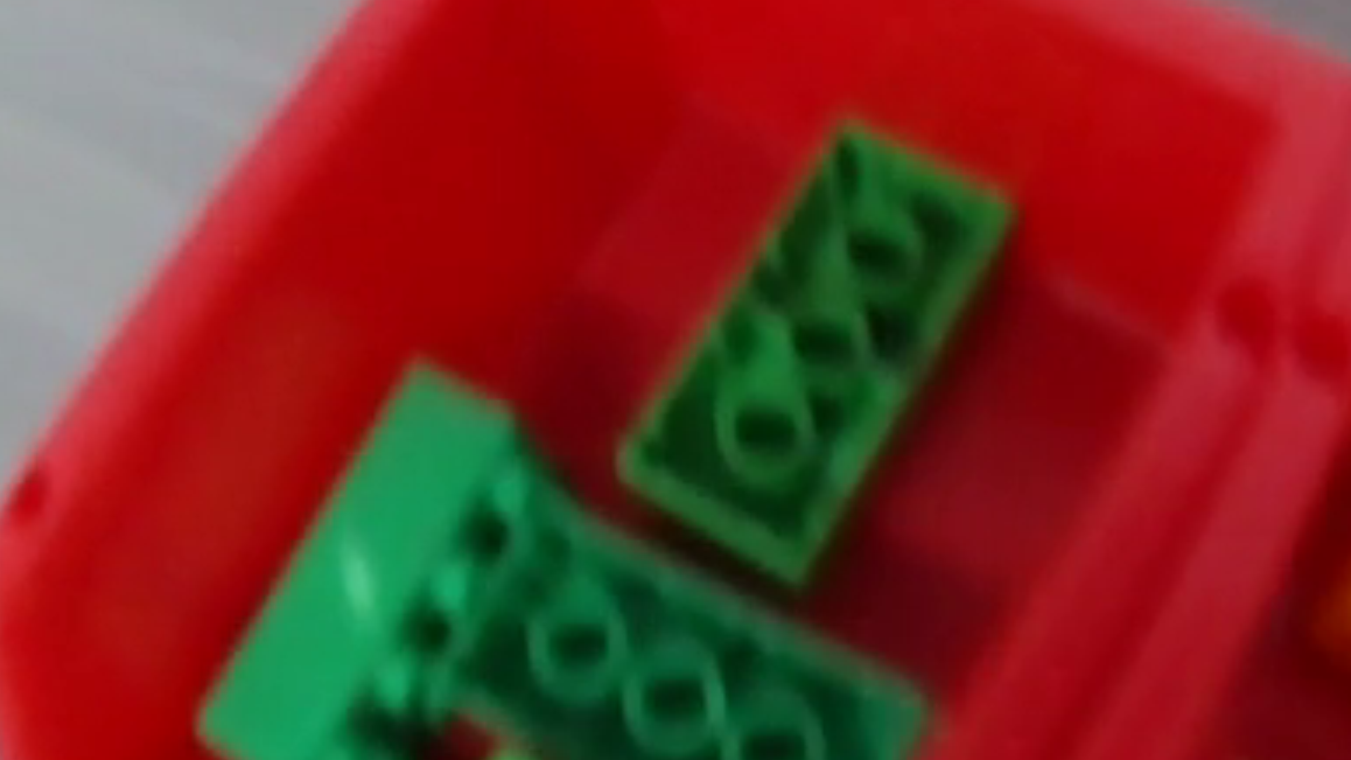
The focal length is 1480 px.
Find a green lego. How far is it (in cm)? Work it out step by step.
Pixel: (785, 401)
Opposite edges: (702, 533), (922, 159)
Size in the image = √((922 - 702)² + (533 - 159)²) = 434 px
Physical size ≈ 6.5 cm
Depth = focal length × physical size / size in the image = 1480 × 6.5 / 434 = 22.2 cm
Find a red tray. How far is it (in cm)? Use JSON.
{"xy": [533, 155], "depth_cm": 22.2}
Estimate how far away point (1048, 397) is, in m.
0.22
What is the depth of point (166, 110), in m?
0.29
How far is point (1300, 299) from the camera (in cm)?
14.3
